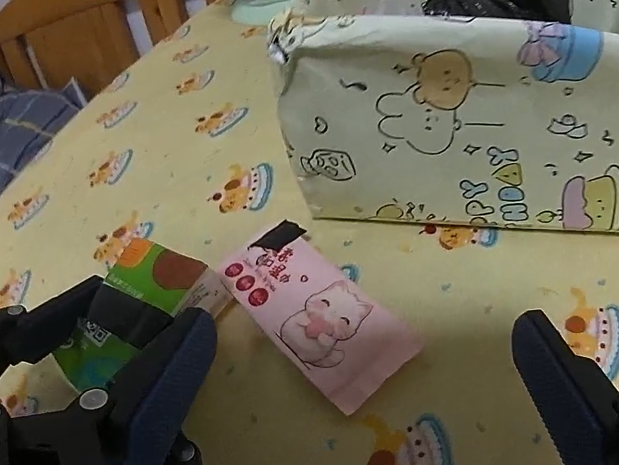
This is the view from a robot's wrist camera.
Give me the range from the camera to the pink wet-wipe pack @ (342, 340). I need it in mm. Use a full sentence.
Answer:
The range from the camera to the pink wet-wipe pack @ (342, 340) is 143 mm.
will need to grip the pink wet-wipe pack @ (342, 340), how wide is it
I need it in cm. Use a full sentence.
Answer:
A grasp on the pink wet-wipe pack @ (342, 340) requires a jaw opening of about 3.8 cm.
